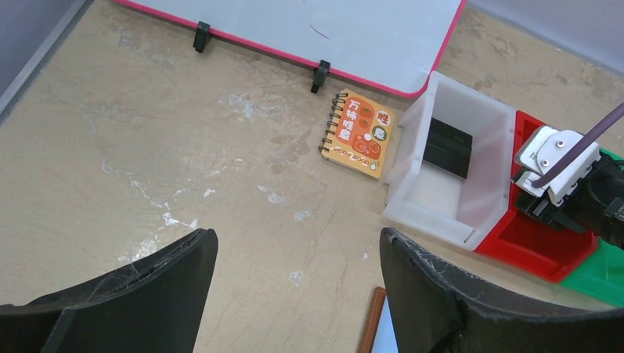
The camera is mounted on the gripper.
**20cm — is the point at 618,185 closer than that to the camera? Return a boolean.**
false

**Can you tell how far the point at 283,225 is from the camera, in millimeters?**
That's 378mm.

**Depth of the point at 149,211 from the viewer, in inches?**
It's about 13.7in away.

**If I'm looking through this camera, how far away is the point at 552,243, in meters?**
I'd estimate 0.406m.

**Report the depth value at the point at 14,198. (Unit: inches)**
Roughly 12.7in from the viewpoint.

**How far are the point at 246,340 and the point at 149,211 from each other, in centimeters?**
It comes to 16.5cm.

